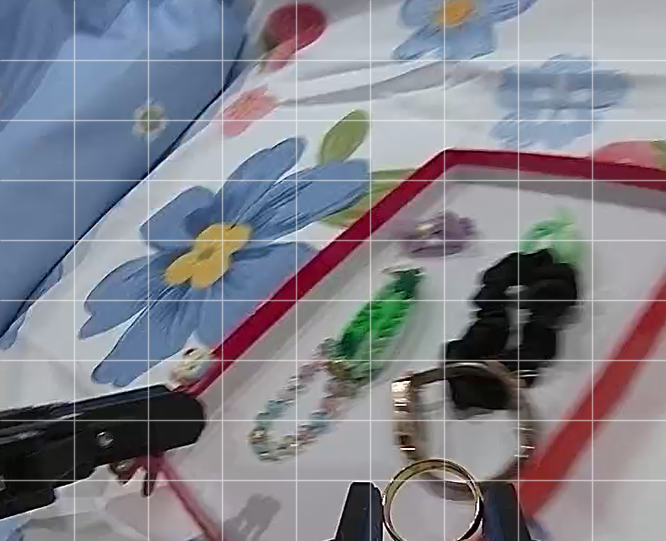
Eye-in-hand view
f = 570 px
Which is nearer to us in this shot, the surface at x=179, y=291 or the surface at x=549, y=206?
The surface at x=549, y=206.
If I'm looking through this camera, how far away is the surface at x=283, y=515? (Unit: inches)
9.8 in.
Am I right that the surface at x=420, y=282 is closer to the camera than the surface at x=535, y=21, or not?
Yes.
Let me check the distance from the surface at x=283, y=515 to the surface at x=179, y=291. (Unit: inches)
9.9 in.
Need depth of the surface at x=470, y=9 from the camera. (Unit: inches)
19.1 in.
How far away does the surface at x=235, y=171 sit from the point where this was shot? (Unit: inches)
22.2 in.
